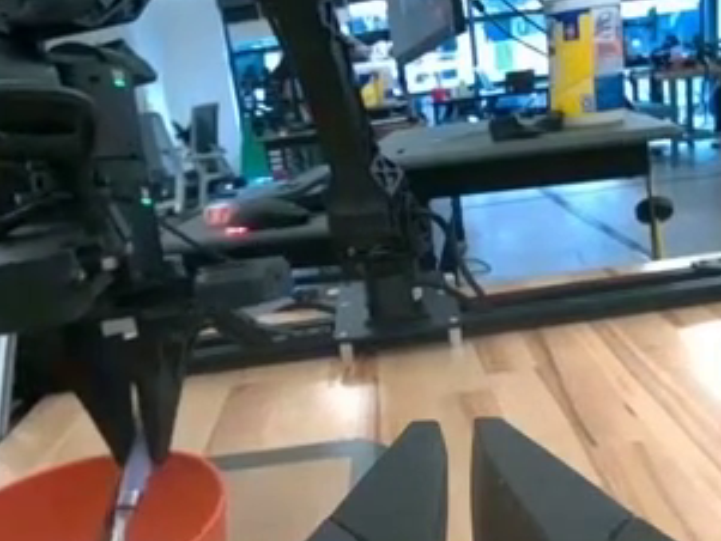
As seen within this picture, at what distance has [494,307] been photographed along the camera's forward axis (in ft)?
2.64

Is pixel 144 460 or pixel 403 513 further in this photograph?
pixel 144 460

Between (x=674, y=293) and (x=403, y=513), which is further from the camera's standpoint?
(x=674, y=293)

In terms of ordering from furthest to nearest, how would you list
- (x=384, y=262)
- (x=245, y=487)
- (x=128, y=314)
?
1. (x=384, y=262)
2. (x=245, y=487)
3. (x=128, y=314)

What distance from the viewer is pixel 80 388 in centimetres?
40.3

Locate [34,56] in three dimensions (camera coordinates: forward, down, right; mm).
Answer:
(363, -97, -147)

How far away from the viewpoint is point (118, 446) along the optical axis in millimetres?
413

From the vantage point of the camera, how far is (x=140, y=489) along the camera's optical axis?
0.41 metres

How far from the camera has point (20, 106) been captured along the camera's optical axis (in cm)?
33.7

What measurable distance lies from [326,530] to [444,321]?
0.69 meters

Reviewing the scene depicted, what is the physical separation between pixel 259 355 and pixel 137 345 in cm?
38.3

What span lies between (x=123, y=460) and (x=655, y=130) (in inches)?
34.63

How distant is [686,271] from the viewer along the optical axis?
0.82 meters

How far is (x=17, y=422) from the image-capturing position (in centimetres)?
72.9

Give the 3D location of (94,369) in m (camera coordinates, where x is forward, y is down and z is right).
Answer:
(0.400, 0.051, -0.136)

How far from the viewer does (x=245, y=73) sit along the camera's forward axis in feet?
16.45

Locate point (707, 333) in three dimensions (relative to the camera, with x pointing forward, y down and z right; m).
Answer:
(0.678, 0.057, 0.311)

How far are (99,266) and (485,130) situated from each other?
1003 mm

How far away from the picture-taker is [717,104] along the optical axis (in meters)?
5.41

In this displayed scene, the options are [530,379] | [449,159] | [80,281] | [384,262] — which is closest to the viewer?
[80,281]

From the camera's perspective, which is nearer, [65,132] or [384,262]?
[65,132]

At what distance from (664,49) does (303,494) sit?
16.783 ft

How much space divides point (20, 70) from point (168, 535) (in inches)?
9.59
